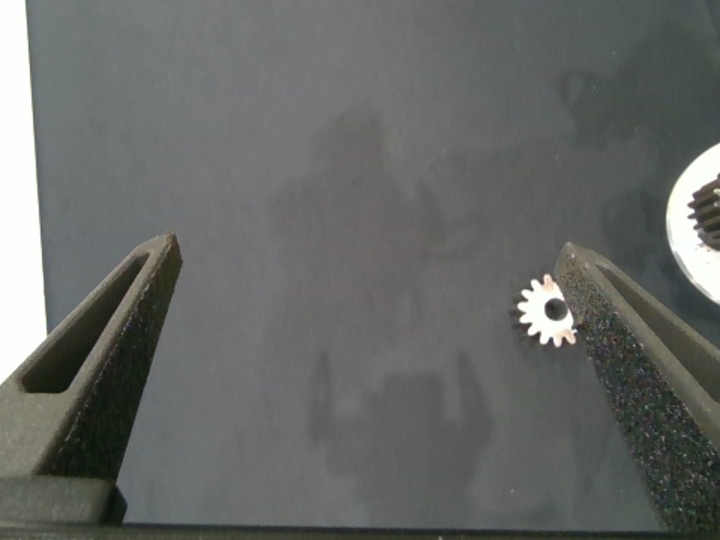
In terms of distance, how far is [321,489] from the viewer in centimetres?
36.6

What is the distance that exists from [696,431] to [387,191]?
33.9cm

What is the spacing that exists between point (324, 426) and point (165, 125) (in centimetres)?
30.0

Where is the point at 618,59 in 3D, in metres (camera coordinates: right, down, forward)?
(0.210, -0.172, 0.407)

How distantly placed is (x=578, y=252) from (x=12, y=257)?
1.566 feet

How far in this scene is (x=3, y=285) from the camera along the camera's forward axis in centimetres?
41.7

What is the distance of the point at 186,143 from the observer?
0.43 meters

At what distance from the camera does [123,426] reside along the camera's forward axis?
0.285 feet

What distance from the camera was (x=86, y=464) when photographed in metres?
0.07

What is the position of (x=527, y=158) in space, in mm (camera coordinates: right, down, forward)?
(133, -90, 399)

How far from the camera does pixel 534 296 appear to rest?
1.186 feet

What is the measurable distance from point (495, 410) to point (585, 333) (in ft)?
0.89

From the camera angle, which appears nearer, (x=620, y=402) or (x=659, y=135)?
(x=620, y=402)

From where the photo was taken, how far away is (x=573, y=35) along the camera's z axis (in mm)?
414

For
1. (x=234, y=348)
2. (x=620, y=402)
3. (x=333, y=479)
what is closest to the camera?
(x=620, y=402)

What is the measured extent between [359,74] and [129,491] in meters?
0.40

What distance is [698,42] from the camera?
0.40m

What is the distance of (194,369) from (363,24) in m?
0.33

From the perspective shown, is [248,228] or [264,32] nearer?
[248,228]

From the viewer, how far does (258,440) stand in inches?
14.83

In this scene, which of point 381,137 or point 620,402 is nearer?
point 620,402

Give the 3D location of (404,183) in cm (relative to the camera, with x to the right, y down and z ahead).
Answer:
(3.6, -7.1, 40.3)

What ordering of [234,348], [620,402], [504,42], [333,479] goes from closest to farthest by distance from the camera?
[620,402], [333,479], [234,348], [504,42]
